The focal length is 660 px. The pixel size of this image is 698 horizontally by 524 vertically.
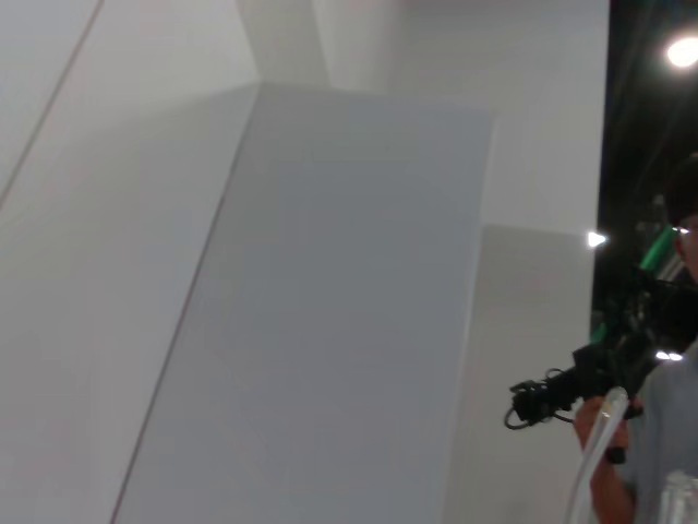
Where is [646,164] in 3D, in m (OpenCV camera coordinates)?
(2.112, -0.701, 4.655)

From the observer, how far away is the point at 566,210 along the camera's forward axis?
6.963ft

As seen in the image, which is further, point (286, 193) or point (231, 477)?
point (286, 193)

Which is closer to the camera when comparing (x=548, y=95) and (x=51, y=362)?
(x=51, y=362)

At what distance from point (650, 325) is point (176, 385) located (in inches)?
36.87

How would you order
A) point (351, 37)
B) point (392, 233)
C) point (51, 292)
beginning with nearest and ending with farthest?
1. point (51, 292)
2. point (392, 233)
3. point (351, 37)

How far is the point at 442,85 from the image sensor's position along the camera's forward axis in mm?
2366

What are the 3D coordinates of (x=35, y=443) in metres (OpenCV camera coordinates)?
(-0.279, 0.163, 0.611)

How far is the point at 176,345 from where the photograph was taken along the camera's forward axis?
2.866ft

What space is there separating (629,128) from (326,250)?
13.437 feet

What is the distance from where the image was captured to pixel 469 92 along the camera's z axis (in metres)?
2.349

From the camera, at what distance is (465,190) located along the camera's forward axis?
0.980 meters

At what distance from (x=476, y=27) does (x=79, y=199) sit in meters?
2.152

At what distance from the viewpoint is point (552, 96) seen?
232.3 centimetres

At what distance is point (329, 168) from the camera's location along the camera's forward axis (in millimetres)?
996

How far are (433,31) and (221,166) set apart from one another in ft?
5.775

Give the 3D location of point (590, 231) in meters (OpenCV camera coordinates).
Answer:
(0.775, -0.103, 2.082)

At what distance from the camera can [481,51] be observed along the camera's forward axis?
2.426m

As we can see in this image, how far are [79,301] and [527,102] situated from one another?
198.8 cm

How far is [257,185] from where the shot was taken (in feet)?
3.231

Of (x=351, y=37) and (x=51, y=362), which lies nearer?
(x=51, y=362)

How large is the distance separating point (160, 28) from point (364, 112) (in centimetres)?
38.5

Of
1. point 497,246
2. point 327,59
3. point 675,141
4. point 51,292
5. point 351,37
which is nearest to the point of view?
point 51,292
